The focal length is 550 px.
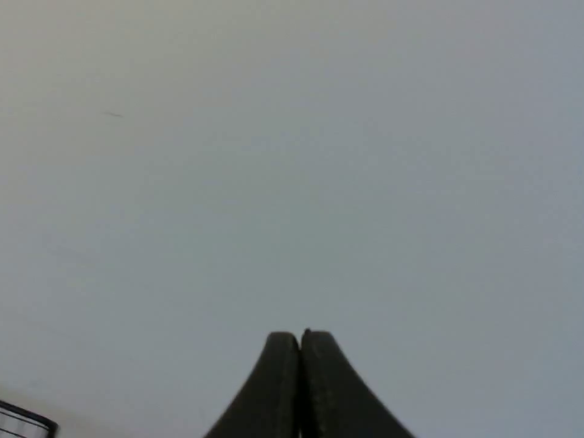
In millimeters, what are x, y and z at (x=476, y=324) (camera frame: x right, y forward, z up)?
(152, 458, -87)

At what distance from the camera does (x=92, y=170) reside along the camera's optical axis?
452mm

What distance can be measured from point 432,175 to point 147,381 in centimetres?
31.0

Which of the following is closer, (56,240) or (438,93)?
(438,93)

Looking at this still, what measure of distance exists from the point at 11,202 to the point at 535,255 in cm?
43.2

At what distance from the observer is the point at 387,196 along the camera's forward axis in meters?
0.432

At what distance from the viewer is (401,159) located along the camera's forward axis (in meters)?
0.426

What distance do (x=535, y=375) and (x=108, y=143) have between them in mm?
403

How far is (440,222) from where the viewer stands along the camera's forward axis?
43.4 cm

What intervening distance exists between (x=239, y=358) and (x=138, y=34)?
28.1 centimetres

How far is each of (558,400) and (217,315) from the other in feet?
0.988

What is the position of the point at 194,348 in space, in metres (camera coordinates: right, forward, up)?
(-0.087, 0.487, -0.115)

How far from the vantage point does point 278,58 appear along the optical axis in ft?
1.359

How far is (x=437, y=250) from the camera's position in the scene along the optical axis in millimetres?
441

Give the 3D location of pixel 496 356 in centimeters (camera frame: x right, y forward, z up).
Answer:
(17.2, 46.6, -11.6)

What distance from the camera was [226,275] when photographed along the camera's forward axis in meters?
0.464

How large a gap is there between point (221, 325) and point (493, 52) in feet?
0.999

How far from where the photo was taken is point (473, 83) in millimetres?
408

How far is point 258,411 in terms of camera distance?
8.2 centimetres
